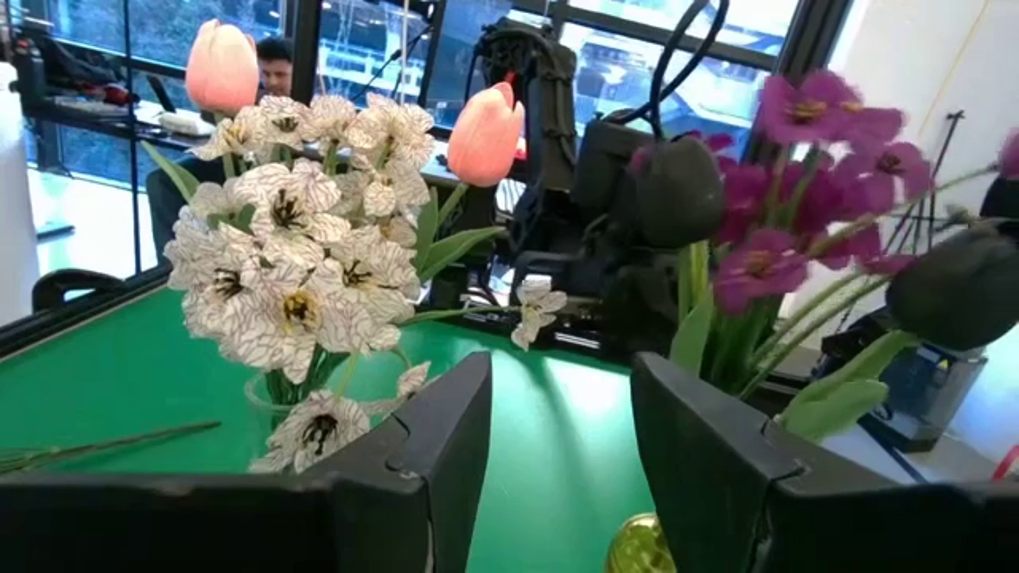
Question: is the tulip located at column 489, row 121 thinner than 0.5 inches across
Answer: no

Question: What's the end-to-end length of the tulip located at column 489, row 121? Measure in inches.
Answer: 1.9

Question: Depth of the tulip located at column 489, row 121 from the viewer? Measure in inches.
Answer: 9.7

